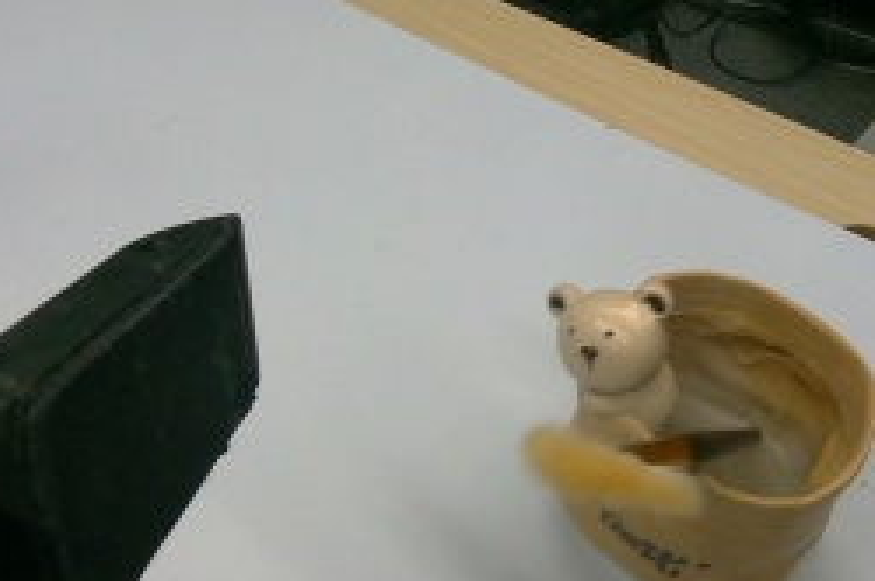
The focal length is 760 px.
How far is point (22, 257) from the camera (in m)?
0.333
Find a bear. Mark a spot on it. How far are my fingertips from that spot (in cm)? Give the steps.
Where the fingertips would meet: at (615, 239), depth ≈ 11.2 cm
Bear: at (610, 320), depth ≈ 18.4 cm
Forward = object depth - fingertip depth = 18.4 - 11.2 = 7.2 cm
Right of the fingertips ≈ 0.5 cm
Down from the fingertips ≈ 2.4 cm
Distance = sqrt(forward^2 + right^2 + down^2) = sqrt(7.2^2 + 0.5^2 + 2.4^2) = 7.6 cm
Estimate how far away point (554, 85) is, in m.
0.483
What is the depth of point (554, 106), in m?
0.432
